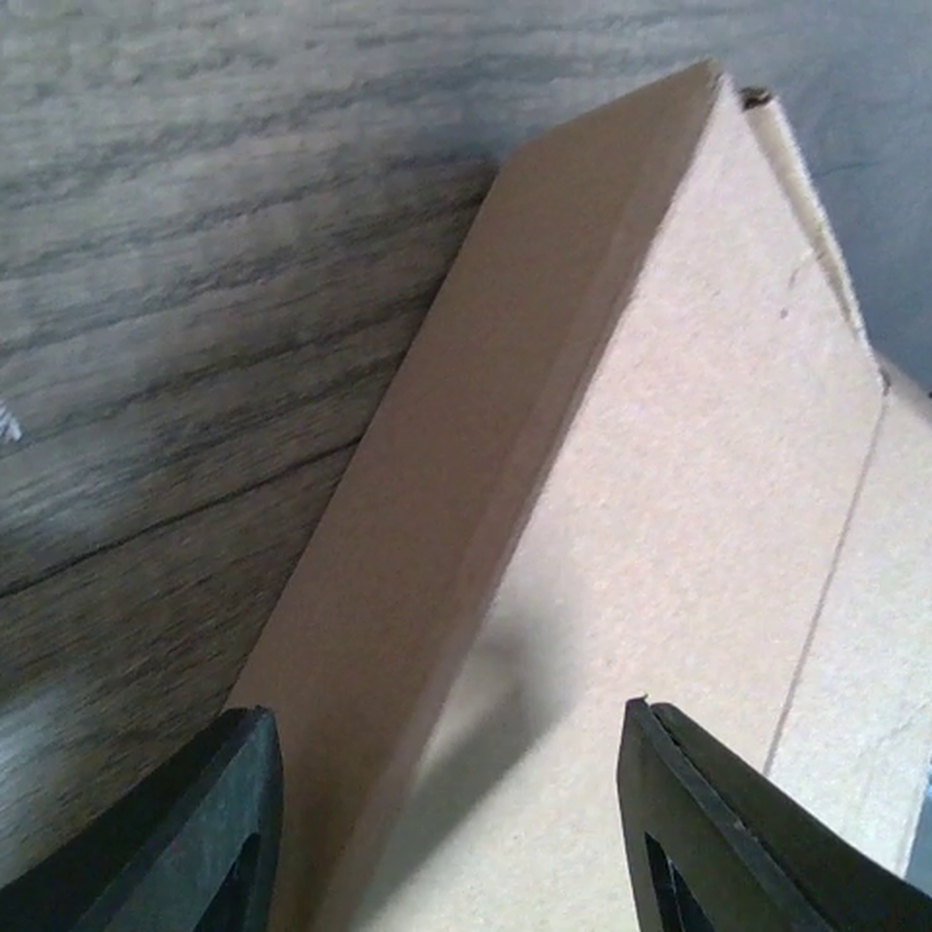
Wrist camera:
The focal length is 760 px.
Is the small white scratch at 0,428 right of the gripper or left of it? Left.
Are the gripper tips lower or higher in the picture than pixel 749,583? Lower.
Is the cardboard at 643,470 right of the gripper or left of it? Right.
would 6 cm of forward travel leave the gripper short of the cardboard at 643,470 No.
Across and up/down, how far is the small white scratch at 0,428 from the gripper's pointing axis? 6.1 cm to the left; 3.4 cm up.
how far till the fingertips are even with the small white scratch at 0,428 ~2.4 cm.
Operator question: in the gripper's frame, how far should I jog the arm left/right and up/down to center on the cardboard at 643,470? 2.7 cm to the right; 2.6 cm up.
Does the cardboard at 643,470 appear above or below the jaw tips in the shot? Above.
